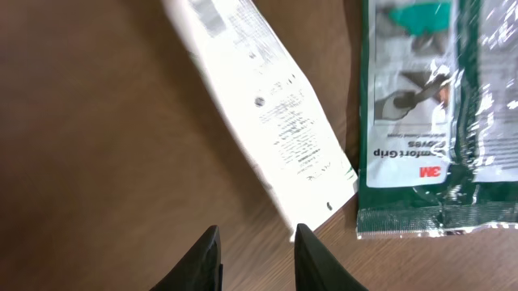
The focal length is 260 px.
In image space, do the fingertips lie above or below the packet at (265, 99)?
Below.
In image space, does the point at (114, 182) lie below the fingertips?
No.
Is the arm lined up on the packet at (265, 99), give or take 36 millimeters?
Yes
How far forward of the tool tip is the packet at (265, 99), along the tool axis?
Roughly 10.2 centimeters.
